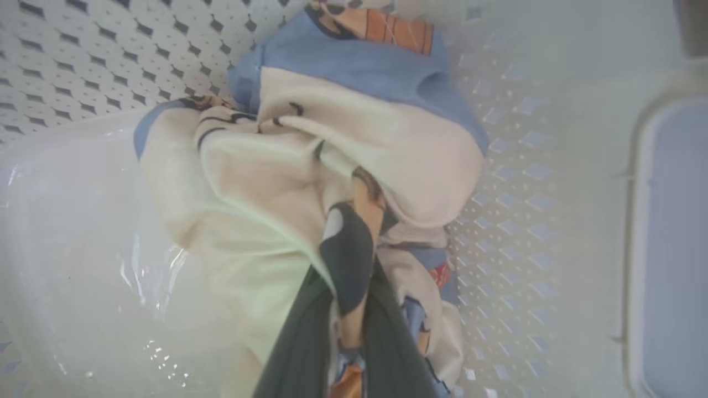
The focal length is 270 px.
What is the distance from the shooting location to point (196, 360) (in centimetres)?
15.8

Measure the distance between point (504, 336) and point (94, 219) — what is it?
0.287 meters

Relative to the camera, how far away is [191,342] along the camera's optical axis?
0.157 m

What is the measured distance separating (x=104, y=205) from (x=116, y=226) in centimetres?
1.3

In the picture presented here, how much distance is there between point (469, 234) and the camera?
0.208 metres

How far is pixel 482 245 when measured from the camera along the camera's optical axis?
20.6 centimetres

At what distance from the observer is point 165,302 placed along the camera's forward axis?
0.152 meters

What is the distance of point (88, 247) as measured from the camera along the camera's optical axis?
5.50 inches

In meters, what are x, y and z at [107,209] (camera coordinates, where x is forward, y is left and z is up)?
(0.141, 0.134, -0.009)

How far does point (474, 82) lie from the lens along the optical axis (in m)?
0.189

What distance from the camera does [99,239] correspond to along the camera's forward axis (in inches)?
5.56

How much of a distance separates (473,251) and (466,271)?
17mm

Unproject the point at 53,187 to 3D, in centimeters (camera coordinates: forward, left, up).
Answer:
(13.1, 15.6, 0.3)

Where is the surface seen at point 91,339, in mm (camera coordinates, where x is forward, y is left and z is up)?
(143, 148, -83)

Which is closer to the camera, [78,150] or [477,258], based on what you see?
[78,150]

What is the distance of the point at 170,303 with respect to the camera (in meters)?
0.153

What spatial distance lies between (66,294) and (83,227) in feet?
0.128

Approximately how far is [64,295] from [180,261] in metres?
0.062

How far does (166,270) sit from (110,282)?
0.029 m
